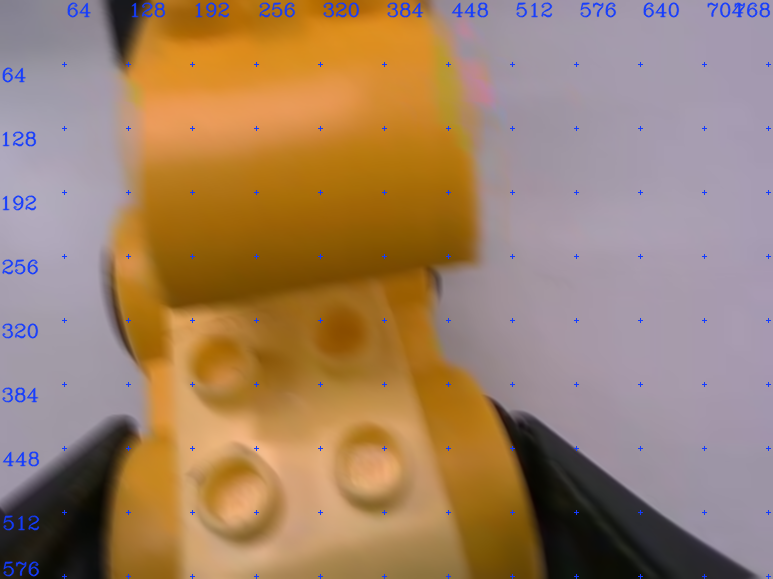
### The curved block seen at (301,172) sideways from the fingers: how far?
left 0.3 centimetres

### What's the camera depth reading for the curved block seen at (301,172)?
5.2 centimetres

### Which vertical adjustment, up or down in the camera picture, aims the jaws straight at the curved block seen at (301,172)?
up

